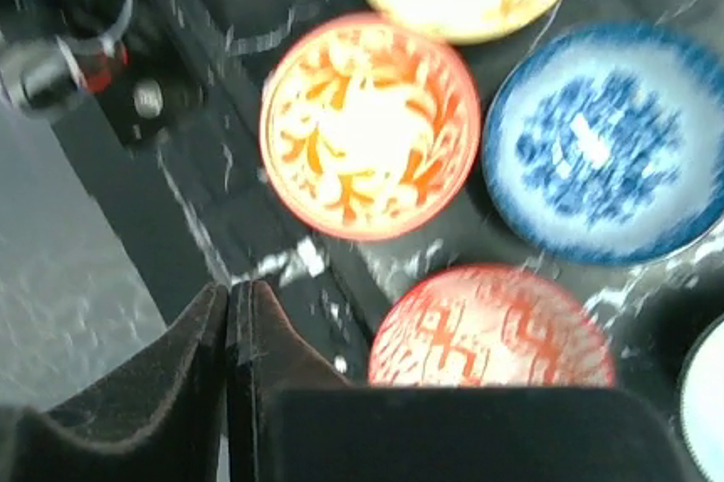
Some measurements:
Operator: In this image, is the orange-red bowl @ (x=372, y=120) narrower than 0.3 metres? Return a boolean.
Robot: true
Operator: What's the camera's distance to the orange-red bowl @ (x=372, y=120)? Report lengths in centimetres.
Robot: Depth: 38.8 centimetres.
